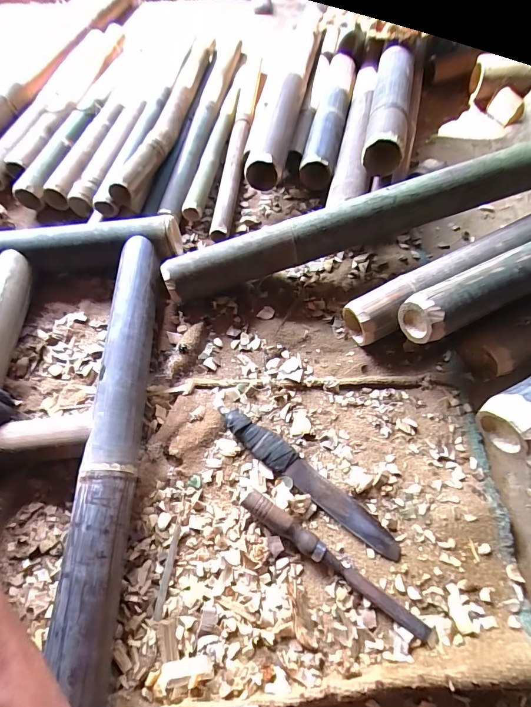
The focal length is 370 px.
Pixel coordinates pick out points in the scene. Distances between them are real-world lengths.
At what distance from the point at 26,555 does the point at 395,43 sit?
1067 mm

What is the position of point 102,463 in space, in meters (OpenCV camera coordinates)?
(-0.187, 0.126, 0.419)

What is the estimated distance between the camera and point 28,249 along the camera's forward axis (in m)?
0.593

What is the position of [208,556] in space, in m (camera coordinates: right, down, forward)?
(-0.068, 0.239, 0.430)

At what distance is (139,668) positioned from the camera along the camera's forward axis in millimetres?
377

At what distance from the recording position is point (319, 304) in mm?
589

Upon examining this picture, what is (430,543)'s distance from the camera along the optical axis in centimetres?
42.3

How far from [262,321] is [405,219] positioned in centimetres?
26.5

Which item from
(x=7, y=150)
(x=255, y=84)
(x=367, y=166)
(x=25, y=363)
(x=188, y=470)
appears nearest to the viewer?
(x=188, y=470)

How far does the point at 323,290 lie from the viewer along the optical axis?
1.986ft

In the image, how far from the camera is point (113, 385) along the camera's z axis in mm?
465

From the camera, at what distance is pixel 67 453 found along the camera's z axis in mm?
448

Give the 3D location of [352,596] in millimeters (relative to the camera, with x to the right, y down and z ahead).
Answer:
(95, 267, 401)

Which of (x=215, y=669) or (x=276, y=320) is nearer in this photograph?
(x=215, y=669)

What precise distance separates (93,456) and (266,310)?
31.3 cm

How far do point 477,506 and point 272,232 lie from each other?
17.96 inches

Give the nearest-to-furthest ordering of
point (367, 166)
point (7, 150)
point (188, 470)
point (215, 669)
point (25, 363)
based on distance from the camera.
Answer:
point (215, 669) < point (188, 470) < point (25, 363) < point (367, 166) < point (7, 150)

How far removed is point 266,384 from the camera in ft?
1.726

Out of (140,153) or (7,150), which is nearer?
(140,153)

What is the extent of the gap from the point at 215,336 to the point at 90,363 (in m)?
0.192

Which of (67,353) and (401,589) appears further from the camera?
(67,353)

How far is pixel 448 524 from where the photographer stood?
0.427m

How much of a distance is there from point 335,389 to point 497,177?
39.6cm
